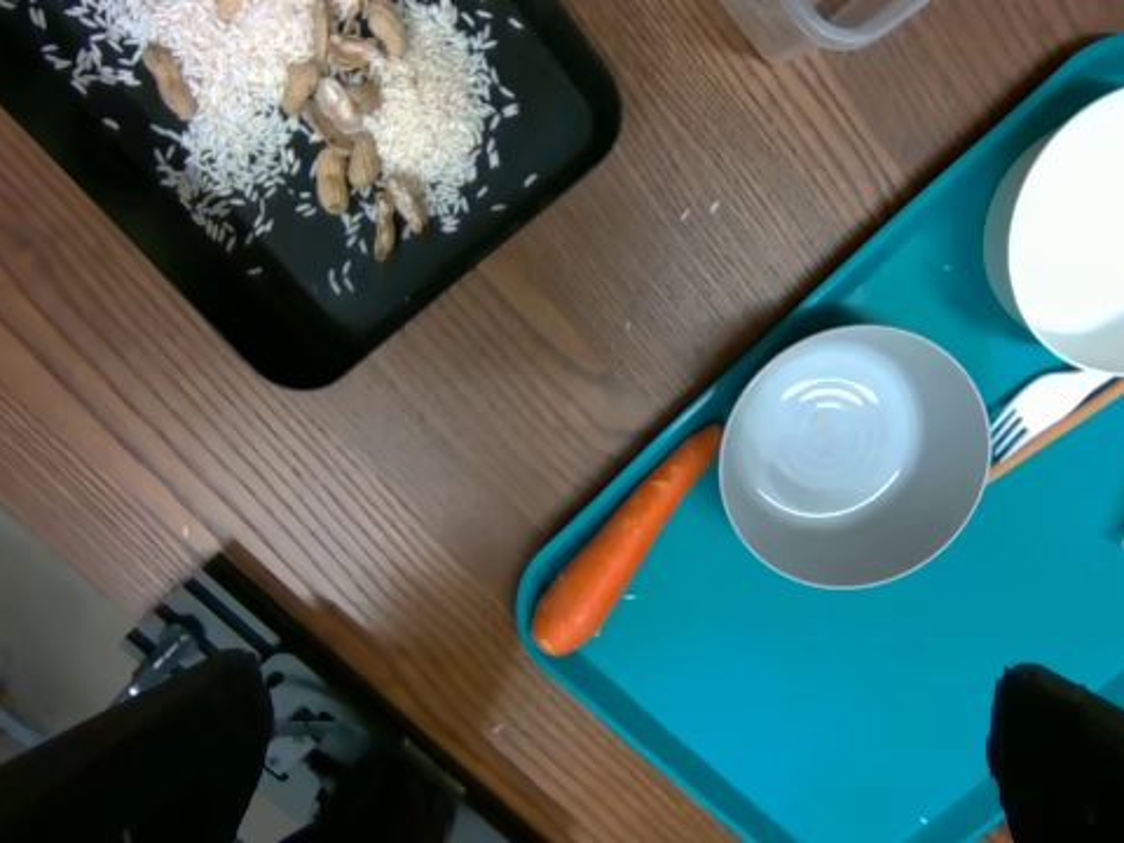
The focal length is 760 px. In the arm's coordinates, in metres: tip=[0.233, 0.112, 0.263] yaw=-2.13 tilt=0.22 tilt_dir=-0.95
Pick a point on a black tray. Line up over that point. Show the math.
Black tray: pixel (298, 329)
Spot straight below the gripper: (583, 351)
Error right in the image: about -0.129 m
Error up in the image: about 0.010 m
Image right, in the arm's axes = (cos(yaw), sin(yaw)) = (cos(-2.13), sin(-2.13)) = (-0.531, -0.848)
Image up, in the arm's axes = (-sin(yaw), cos(yaw)) = (0.848, -0.531)
Move = error right * image right + error up * image up = -0.129 * (-0.531, -0.848) + 0.010 * (0.848, -0.531) = (0.077, 0.104) m
New position = tip + move = (0.233, 0.112) + (0.077, 0.104) = (0.310, 0.216) m
Length of the move = sqrt(0.077^2 + 0.104^2) = 0.129 m
Lined up to begin with (within 0.02 m)? 0.129 >= 0.02, so no
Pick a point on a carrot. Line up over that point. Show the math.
Carrot: pixel (574, 607)
Spot straight below the gripper: (583, 351)
Error right in the image: about -0.006 m
Error up in the image: about -0.118 m
Image right, in the arm's axes = (cos(yaw), sin(yaw)) = (cos(-2.13), sin(-2.13)) = (-0.531, -0.848)
Image up, in the arm's axes = (-sin(yaw), cos(yaw)) = (0.848, -0.531)
Move = error right * image right + error up * image up = -0.006 * (-0.531, -0.848) + (-0.118) * (0.848, -0.531) = (-0.097, 0.068) m
New position = tip + move = (0.233, 0.112) + (-0.097, 0.068) = (0.136, 0.180) m
Length of the move = sqrt((-0.097)^2 + 0.068^2) = 0.118 m
Lined up to begin with (within 0.02 m)? 0.118 >= 0.02, so no
